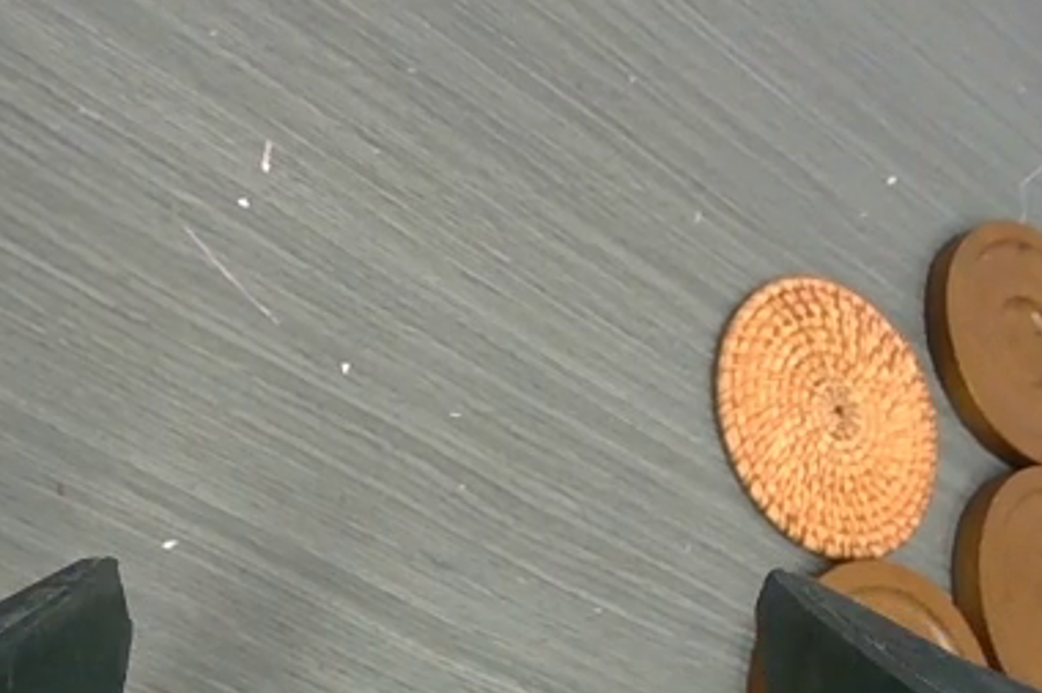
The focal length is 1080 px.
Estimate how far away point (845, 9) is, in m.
0.45
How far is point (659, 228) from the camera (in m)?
0.38
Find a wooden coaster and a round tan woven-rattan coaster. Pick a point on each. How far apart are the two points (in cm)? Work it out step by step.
Wooden coaster: at (873, 573), depth ≈ 37.3 cm
Round tan woven-rattan coaster: at (824, 395), depth ≈ 38.9 cm
Gap across the image ≈ 6.4 cm
Depth gap = 38.9 - 37.3 = 1.6 cm
Total distance = √(gap across the image² + depth gap²) = √(6.4² + 1.6²) = 6.6 cm
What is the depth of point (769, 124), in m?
0.42
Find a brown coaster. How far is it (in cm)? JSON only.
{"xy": [1024, 351], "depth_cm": 44.6}
